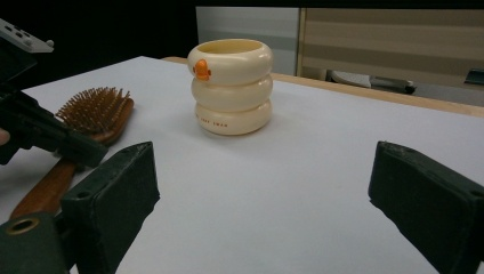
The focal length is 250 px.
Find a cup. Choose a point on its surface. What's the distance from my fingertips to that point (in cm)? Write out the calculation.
Where the fingertips would meet: at (260, 151), depth: about 11.2 cm
Cup: at (228, 62), depth: about 26.0 cm
Ahead = object depth - fingertip depth = 26.0 - 11.2 = 14.8 cm
Right of the fingertips: about -2.2 cm
Down from the fingertips: about -8.4 cm
Distance = sqrt(ahead^2 + right^2 + down^2) = sqrt(14.8^2 + (-2.2)^2 + (-8.4)^2) = 17.2 cm
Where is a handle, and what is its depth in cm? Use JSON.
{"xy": [41, 200], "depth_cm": 20.7}
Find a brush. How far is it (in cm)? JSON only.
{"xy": [95, 112], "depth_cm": 30.9}
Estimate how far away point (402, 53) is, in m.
1.212
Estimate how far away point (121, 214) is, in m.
0.073
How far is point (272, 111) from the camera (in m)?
0.330
